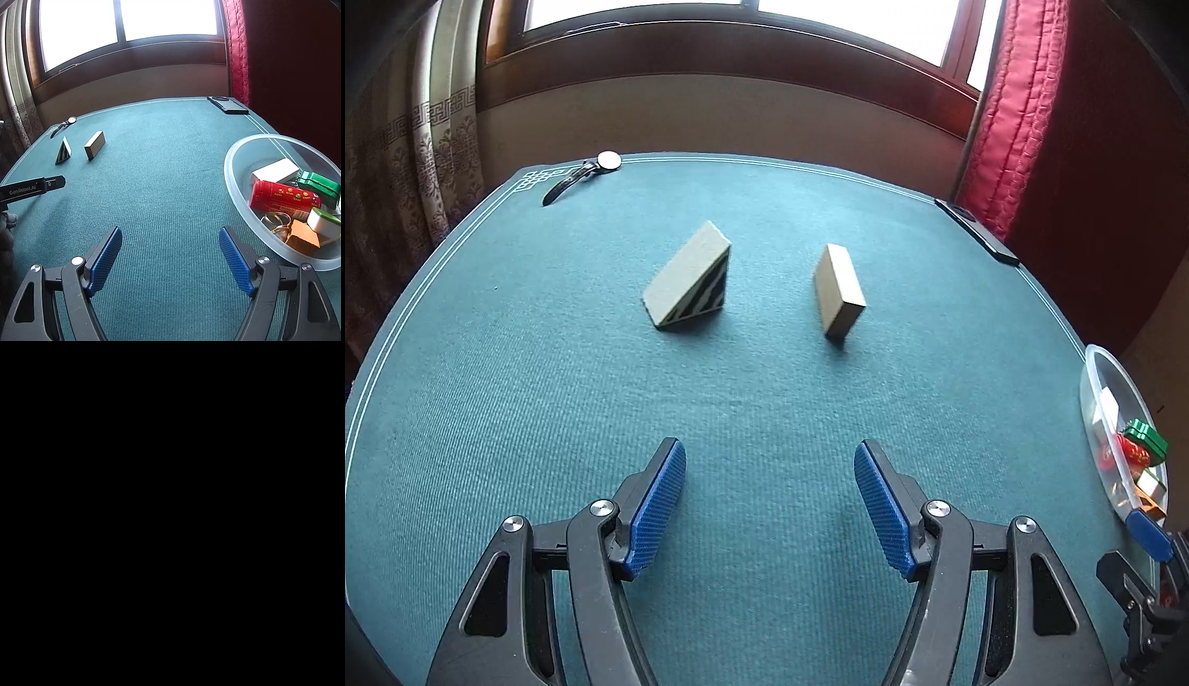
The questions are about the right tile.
Question: how wide would u say the wedge block at x=687, y=286 is
Reply in plain English.
Answer: Something like 0.041 m.

